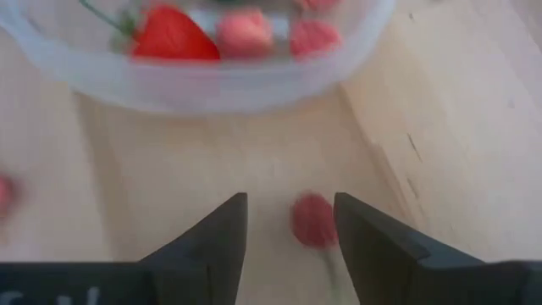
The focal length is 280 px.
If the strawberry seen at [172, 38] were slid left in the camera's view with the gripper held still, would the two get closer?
no
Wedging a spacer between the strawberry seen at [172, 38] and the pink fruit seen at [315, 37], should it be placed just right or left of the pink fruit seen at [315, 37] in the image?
left
